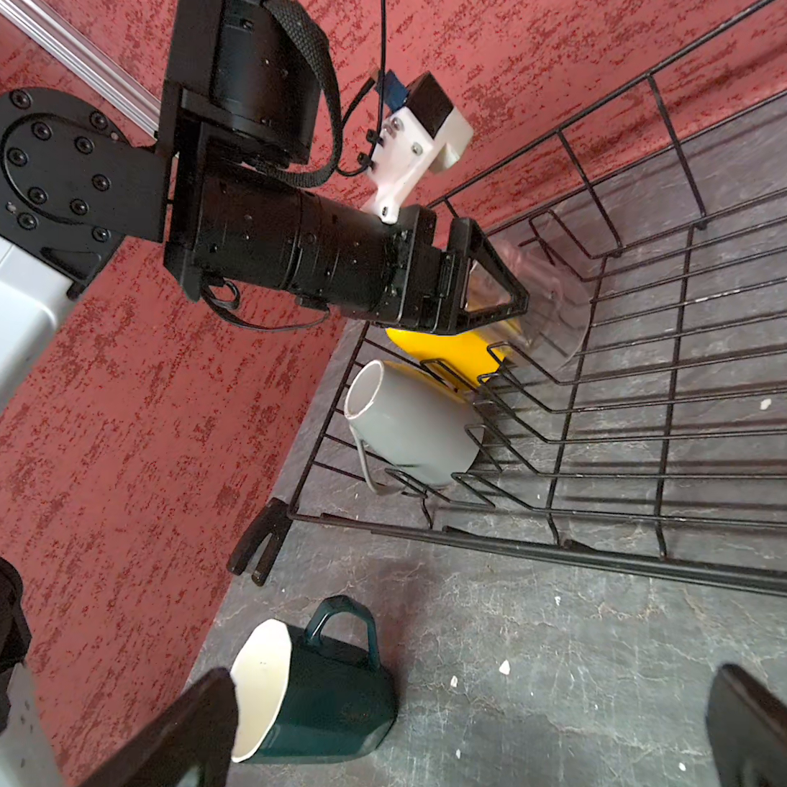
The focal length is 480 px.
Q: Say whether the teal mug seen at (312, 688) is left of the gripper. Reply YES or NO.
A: YES
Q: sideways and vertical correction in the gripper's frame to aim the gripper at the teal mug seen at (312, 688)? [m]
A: left by 0.106 / down by 0.212
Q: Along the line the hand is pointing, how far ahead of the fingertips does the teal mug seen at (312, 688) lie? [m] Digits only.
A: 0.158
